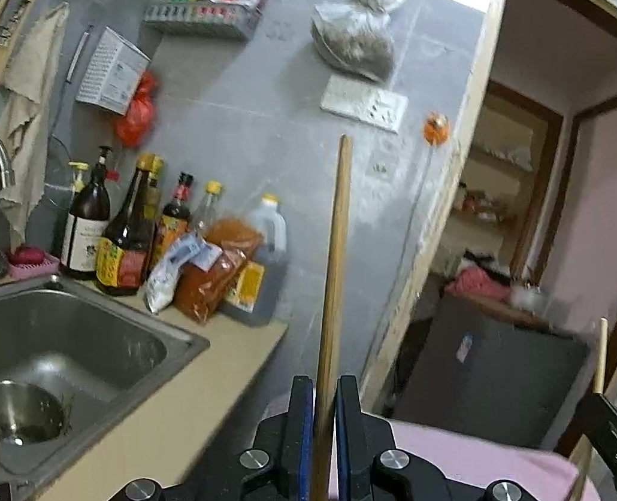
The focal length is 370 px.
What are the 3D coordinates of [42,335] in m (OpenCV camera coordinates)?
(-0.476, 0.134, 0.515)

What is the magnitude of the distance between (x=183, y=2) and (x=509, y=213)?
1983mm

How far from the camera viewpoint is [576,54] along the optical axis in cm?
138.3

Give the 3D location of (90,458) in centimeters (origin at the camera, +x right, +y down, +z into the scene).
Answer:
(-19.4, 17.4, 24.1)

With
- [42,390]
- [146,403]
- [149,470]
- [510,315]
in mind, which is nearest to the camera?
[149,470]

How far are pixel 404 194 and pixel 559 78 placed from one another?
1.915 metres

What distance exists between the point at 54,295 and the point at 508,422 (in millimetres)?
1422

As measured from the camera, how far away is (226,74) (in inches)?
30.38

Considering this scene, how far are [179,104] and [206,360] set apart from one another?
1.987ft

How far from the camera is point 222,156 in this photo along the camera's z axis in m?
0.784

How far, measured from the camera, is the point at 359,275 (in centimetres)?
76.7

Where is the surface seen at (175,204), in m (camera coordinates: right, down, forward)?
(-0.281, -0.102, 0.744)

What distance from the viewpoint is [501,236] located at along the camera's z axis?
6.517 feet

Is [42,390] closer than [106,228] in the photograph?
Yes

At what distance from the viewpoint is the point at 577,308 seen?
1.271m

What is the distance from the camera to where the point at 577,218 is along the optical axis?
1.473 meters

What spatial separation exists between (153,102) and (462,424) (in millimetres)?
1374

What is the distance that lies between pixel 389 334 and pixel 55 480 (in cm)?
69.1

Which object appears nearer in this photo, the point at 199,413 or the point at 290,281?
the point at 199,413

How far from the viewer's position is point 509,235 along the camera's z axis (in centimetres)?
196.0

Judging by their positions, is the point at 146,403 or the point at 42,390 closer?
the point at 146,403

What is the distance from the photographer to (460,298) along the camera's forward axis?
1.364 metres

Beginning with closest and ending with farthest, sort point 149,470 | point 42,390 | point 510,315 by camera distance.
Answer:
point 149,470 < point 42,390 < point 510,315
